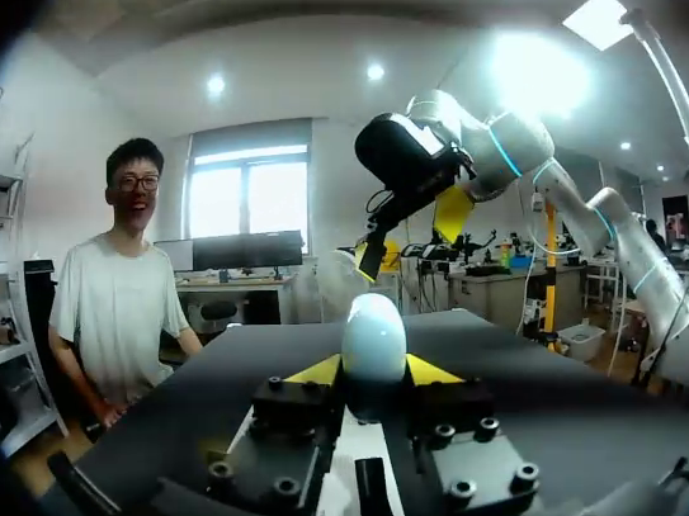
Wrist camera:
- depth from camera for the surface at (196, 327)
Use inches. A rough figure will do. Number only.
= 95
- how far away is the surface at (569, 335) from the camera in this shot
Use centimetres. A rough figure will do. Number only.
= 125
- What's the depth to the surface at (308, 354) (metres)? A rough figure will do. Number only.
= 0.49
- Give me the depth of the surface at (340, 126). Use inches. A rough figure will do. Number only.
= 109
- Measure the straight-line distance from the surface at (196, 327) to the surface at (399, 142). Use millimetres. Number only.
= 2832
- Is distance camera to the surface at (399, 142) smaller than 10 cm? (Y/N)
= N
